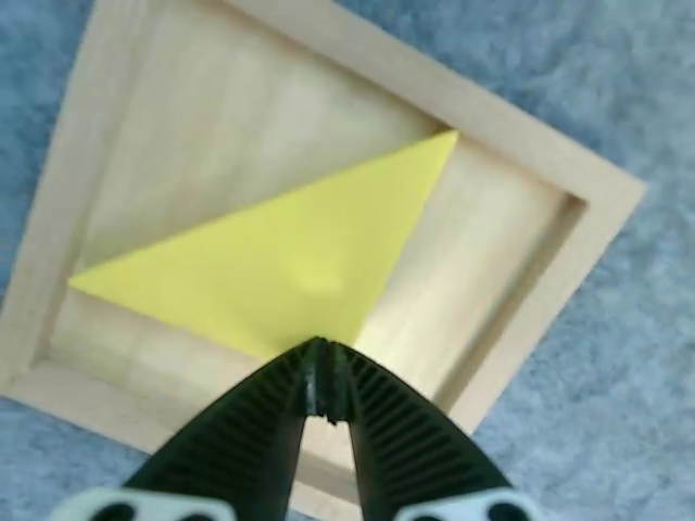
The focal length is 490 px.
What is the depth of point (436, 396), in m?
0.14
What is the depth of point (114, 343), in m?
0.13
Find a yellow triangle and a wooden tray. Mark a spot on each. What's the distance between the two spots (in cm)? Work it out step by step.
Yellow triangle: at (283, 262), depth ≈ 11.6 cm
Wooden tray: at (538, 272), depth ≈ 12.0 cm
Gap across the image ≈ 6.2 cm
Depth gap = 12.0 - 11.6 = 0.4 cm
Total distance = √(gap across the image² + depth gap²) = √(6.2² + 0.4²) = 6.2 cm
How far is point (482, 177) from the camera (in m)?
0.12
